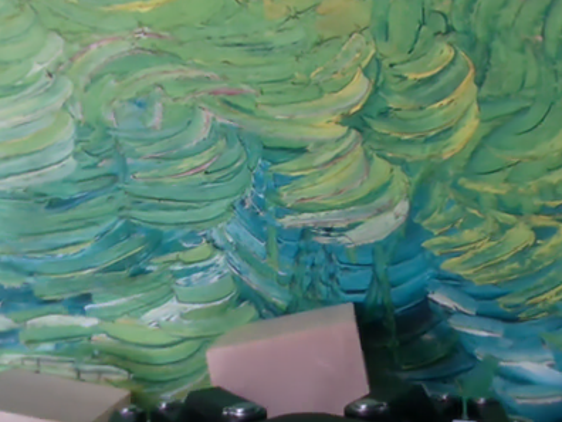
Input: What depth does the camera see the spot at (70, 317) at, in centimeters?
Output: roughly 30.9 centimeters
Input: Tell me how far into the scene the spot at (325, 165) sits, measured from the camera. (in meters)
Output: roughly 0.302 meters
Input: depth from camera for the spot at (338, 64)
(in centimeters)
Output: roughly 30.3 centimeters
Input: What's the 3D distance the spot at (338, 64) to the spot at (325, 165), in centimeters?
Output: roughly 4.8 centimeters
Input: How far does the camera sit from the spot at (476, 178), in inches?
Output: roughly 11.6 inches
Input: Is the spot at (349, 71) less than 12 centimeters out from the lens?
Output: no
